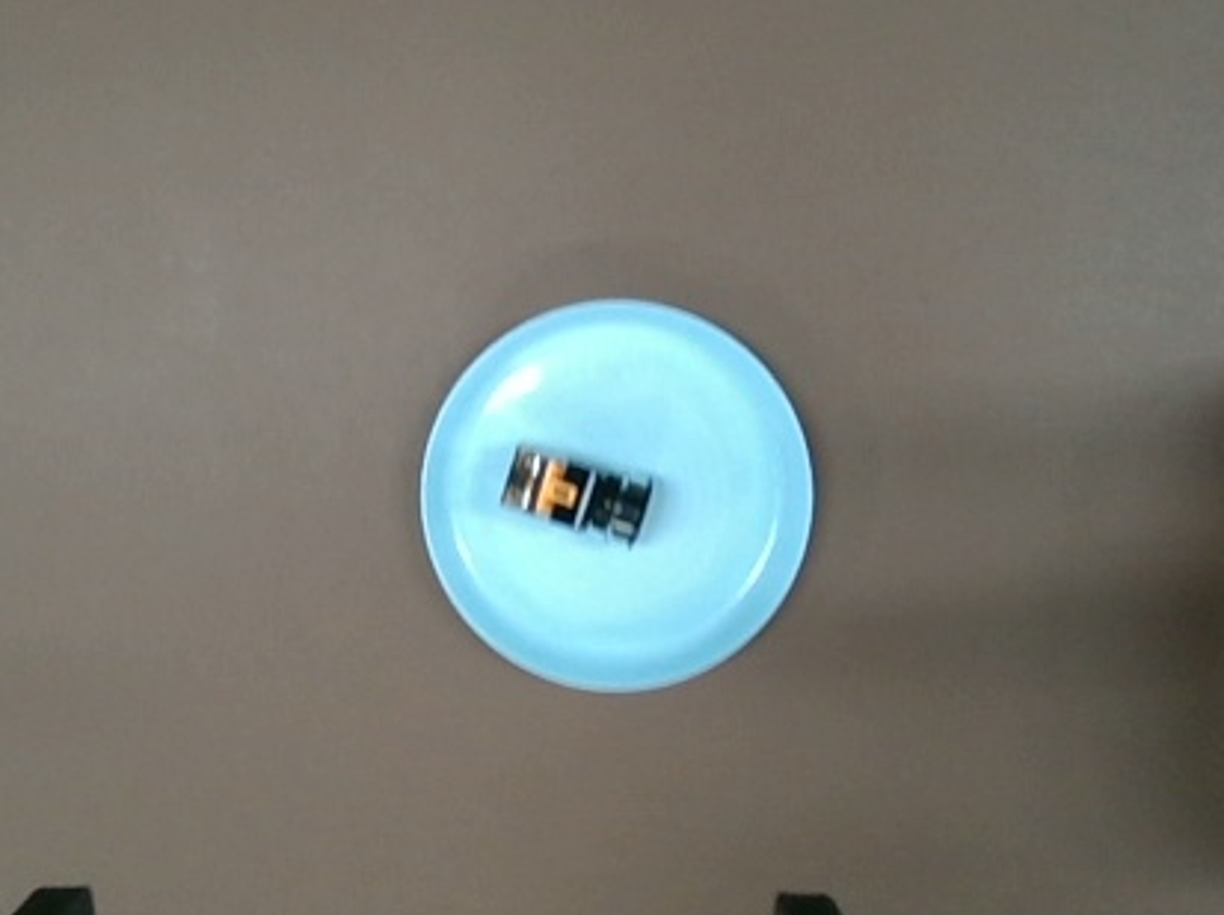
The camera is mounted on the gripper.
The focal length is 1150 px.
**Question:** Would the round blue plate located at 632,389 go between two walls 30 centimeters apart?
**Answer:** Yes

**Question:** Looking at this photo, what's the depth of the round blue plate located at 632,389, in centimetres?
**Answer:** 54.9

